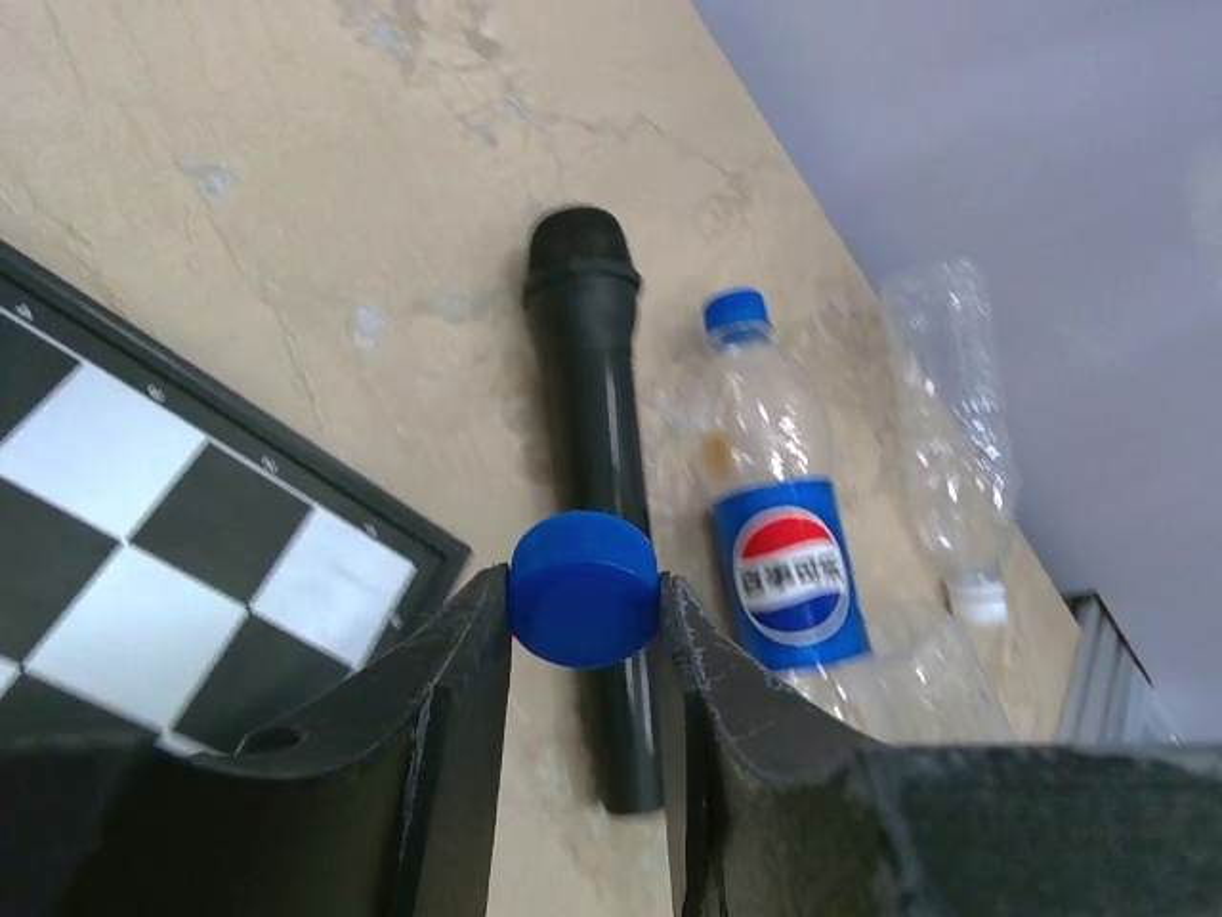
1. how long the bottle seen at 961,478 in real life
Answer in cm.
around 21.3 centimeters
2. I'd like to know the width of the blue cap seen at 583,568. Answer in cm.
around 2.6 centimeters
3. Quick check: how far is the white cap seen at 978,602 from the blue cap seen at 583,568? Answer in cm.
around 38.4 centimeters
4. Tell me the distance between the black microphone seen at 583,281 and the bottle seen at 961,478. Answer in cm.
around 27.7 centimeters
